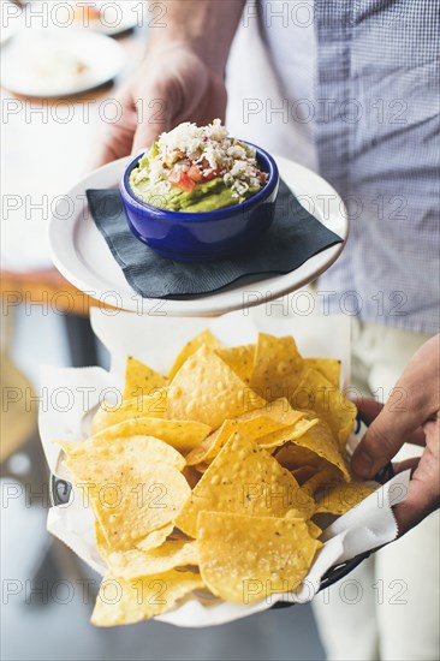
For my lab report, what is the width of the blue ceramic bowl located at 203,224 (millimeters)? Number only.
99
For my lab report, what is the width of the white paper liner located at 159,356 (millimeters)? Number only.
293
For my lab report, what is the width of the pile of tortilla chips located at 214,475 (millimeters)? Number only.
186
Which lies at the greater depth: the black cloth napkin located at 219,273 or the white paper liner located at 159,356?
white paper liner
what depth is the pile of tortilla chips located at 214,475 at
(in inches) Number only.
33.5
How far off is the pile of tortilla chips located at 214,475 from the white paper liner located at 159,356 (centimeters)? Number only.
16.5
